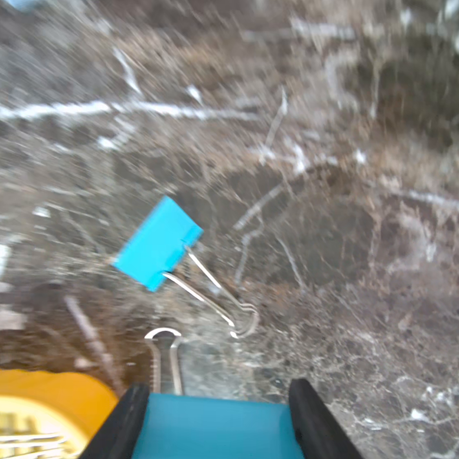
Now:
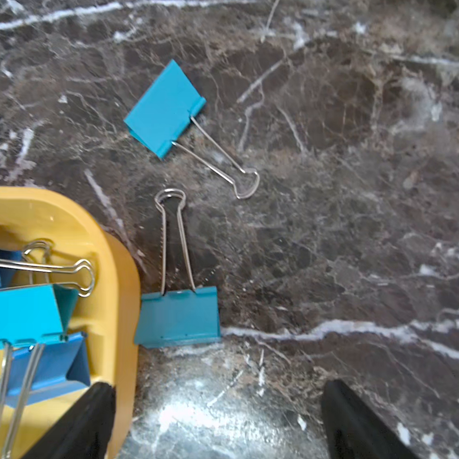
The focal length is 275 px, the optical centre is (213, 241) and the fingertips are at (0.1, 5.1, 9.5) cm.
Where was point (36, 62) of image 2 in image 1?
[9, 166]
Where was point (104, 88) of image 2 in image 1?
[89, 203]
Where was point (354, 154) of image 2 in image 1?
[352, 292]
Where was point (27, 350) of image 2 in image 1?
out of view
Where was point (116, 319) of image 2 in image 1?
out of view
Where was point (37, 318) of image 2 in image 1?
out of view
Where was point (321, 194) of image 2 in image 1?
[318, 333]
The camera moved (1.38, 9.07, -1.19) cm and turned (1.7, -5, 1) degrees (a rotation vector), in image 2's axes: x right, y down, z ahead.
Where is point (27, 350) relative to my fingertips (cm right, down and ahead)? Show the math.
Same point in image 1: out of view, so can't triangulate
Depth ≈ 16.6 cm
Right of the camera ≈ -11.3 cm
Down from the camera ≈ 6.1 cm
From the fingertips = (right, down, depth) − fingertips = (-11.3, 6.1, 16.6) − (0.1, 5.1, 9.5) = (-11.4, 1.0, 7.1) cm
Between the fingers? no
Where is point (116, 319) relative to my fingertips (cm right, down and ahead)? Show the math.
Same point in image 1: out of view, so can't triangulate
Depth ≈ 12.4 cm
Right of the camera ≈ -4.4 cm
Down from the camera ≈ 3.3 cm
From the fingertips = (right, down, depth) − fingertips = (-4.4, 3.3, 12.4) − (0.1, 5.1, 9.5) = (-4.5, -1.8, 2.9) cm
Between the fingers? no
